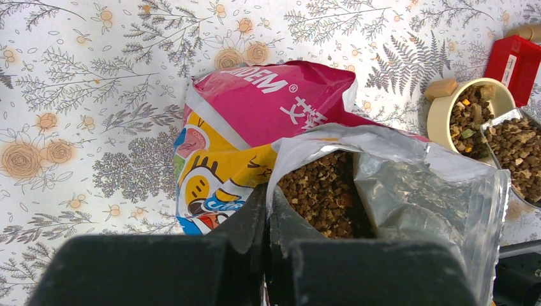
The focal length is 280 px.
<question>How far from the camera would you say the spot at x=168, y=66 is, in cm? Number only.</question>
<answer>35.4</answer>
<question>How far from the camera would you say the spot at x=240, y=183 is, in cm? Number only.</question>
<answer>16.5</answer>
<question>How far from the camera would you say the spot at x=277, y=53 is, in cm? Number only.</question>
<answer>38.2</answer>
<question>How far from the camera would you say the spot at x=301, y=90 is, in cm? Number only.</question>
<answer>19.7</answer>
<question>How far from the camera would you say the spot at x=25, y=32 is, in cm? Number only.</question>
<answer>31.7</answer>
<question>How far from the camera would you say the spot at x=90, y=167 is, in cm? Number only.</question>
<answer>34.5</answer>
